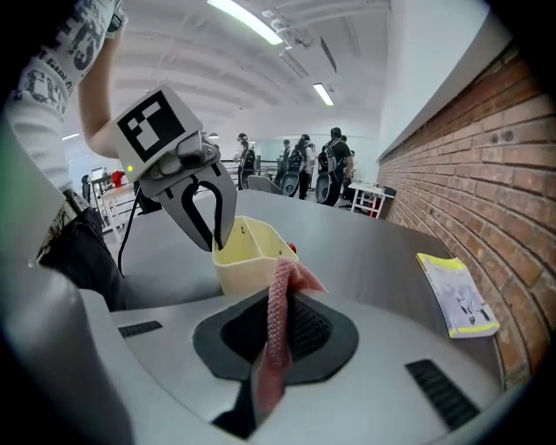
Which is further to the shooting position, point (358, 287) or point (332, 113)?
point (332, 113)

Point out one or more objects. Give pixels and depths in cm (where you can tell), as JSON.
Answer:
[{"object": "pink cloth", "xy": [276, 330], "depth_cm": 7.4}, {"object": "box", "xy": [251, 256]}]

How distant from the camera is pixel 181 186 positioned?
0.131m

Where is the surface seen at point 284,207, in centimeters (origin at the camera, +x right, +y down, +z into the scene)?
(2.2, -6.4, 64.2)

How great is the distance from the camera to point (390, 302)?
176mm

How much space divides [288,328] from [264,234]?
16.8cm

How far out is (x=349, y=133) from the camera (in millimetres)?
3902

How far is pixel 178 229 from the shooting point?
37.5 centimetres

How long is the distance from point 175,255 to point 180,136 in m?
0.286

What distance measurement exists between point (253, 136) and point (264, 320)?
630.9cm

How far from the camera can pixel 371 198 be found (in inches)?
69.73

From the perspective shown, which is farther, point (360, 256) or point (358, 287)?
point (360, 256)

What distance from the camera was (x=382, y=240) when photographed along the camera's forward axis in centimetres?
38.5

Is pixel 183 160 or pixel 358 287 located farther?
pixel 358 287

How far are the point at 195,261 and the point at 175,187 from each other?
198mm

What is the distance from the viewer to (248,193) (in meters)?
0.884

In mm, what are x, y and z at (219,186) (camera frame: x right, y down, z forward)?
(-75, -42, 151)

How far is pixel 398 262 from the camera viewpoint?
0.276m
